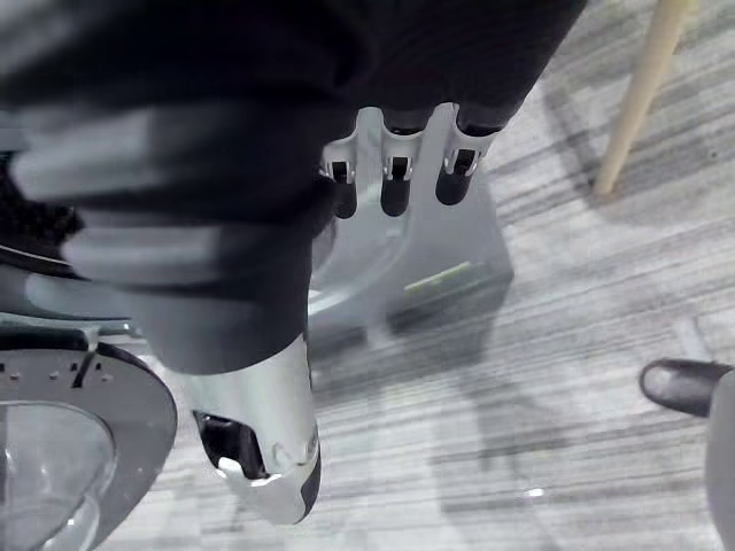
(1) Am I right that the surface at 606,130 is closer to the camera than the surface at 645,413, or not? True or false?
Solution: false
(2) In this photo, does the surface at 590,219 lie less than 0.2 meters from the point the shot was taken from? True or false?
Solution: false
(3) Where along the depth axis is the surface at 115,434, counting from the camera? Measure in metres.
Solution: 0.459
